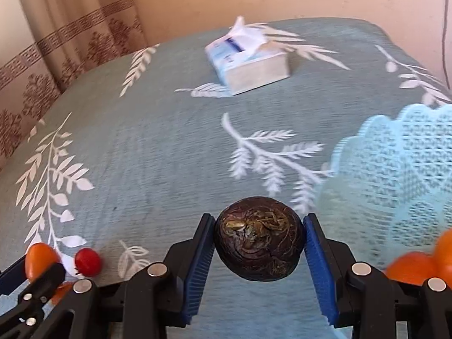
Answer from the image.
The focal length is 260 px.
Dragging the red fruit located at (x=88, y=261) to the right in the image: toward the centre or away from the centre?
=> Toward the centre.
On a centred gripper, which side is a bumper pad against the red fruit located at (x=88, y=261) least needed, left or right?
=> Right.
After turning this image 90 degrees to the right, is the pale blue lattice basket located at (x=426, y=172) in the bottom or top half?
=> Bottom.
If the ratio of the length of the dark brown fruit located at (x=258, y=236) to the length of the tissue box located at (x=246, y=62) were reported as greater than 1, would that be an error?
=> Yes.
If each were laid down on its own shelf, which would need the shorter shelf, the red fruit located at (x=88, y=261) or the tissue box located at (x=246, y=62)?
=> The red fruit.
